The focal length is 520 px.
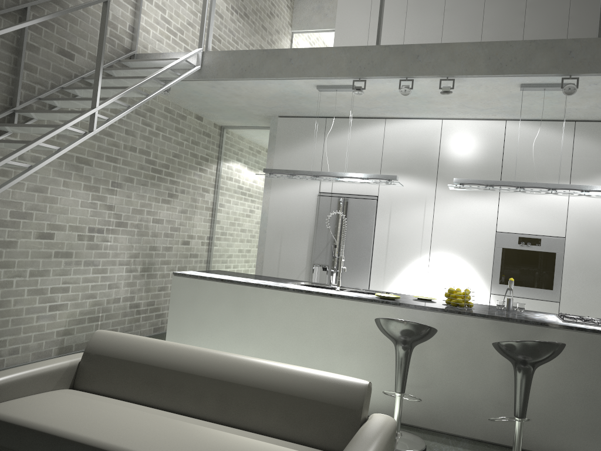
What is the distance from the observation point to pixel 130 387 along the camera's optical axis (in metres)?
3.06

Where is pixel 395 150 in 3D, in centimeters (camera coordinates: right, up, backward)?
(114, 91, -628)

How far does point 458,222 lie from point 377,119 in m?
1.59

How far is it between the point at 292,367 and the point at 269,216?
4.04 m

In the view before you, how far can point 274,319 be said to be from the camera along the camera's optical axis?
15.3ft

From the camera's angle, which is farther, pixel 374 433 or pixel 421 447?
pixel 421 447

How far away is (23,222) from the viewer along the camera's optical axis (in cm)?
469

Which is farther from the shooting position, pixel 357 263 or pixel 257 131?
pixel 257 131

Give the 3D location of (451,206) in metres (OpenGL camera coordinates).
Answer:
(1.74, 0.22, -6.02)

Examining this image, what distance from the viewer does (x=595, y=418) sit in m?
3.76

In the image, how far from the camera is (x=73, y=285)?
17.5 feet

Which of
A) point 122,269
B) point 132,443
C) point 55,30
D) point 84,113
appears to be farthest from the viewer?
point 122,269

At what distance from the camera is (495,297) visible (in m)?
5.80

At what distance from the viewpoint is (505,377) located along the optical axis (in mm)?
3974

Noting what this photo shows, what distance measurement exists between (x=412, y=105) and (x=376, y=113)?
1.84 feet

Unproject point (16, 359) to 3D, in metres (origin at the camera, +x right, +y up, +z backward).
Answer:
(-2.59, -1.22, -4.75)

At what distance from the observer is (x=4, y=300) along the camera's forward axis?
4.57 m

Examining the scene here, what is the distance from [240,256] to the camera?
762 cm

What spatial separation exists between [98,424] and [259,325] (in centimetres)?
224

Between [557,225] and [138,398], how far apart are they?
15.3ft

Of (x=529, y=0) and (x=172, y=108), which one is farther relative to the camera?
(x=529, y=0)

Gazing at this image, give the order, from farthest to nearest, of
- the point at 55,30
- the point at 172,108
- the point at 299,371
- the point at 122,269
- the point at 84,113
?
1. the point at 172,108
2. the point at 122,269
3. the point at 55,30
4. the point at 84,113
5. the point at 299,371

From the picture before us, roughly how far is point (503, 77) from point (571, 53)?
54cm
